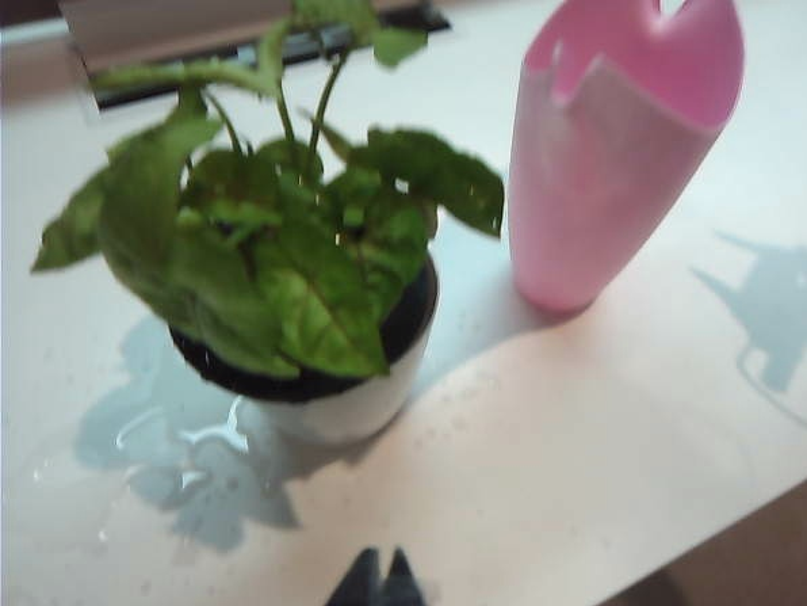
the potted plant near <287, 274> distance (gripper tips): 15 centimetres
